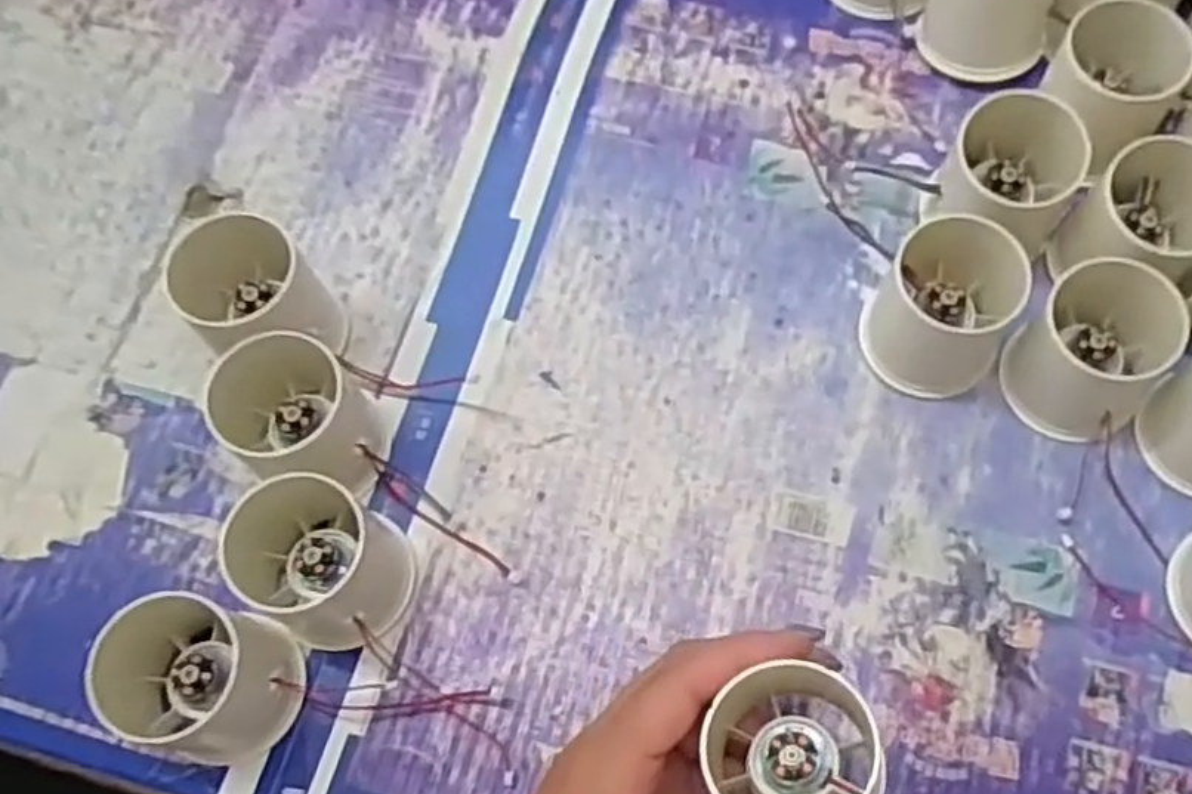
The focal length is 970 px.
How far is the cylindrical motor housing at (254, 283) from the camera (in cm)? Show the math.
Edges: (166, 296), (334, 296)
Physical size ≈ 6.8 cm
Size in the image = 334 - 166 = 168 px
Depth = focal length · physical size / size in the image = 970 · 6.8 / 168 = 39.3 cm
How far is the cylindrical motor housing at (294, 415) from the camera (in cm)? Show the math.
Edges: (204, 416), (380, 416)
Physical size ≈ 6.8 cm
Size in the image = 380 - 204 = 176 px
Depth = focal length · physical size / size in the image = 970 · 6.8 / 176 = 37.5 cm
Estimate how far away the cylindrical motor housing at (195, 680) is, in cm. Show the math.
Edges: (83, 677), (307, 677)
Physical size ≈ 7.9 cm
Size in the image = 307 - 83 = 224 px
Depth = focal length · physical size / size in the image = 970 · 7.9 / 224 = 34.2 cm
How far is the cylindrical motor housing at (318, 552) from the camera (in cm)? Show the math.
Edges: (230, 511), (403, 624)
Physical size ≈ 7.6 cm
Size in the image = √((403 - 230)² + (624 - 511)²) = 207 px
Depth = focal length · physical size / size in the image = 970 · 7.6 / 207 = 35.6 cm
